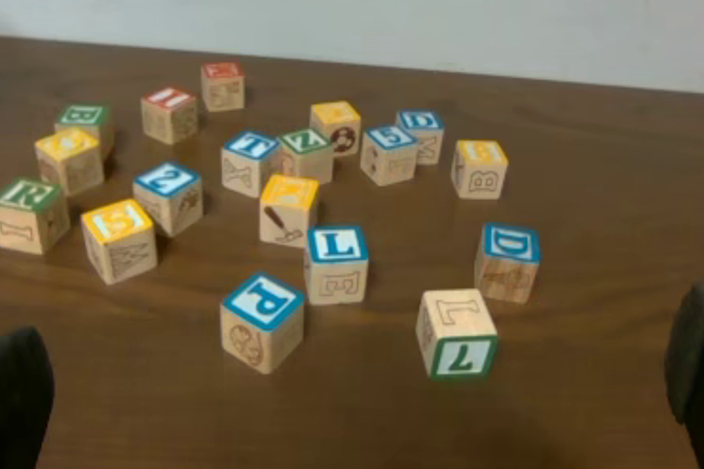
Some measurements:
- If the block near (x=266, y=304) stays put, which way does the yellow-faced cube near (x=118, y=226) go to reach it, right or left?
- Right.
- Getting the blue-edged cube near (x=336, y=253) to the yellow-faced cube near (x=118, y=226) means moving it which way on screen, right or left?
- Left.
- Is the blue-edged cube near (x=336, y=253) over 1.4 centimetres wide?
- Yes.
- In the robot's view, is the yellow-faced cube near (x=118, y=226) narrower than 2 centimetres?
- No.
